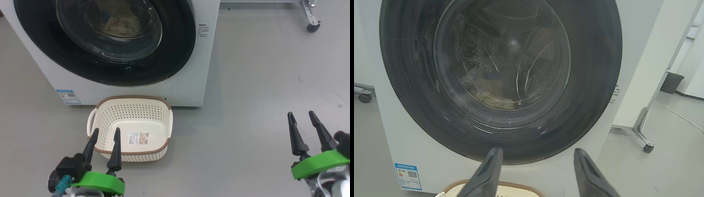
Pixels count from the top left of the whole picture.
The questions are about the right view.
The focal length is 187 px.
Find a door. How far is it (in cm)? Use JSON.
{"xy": [594, 69], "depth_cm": 38.1}
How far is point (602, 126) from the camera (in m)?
0.481
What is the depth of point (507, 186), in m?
0.544
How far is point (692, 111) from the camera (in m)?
2.323
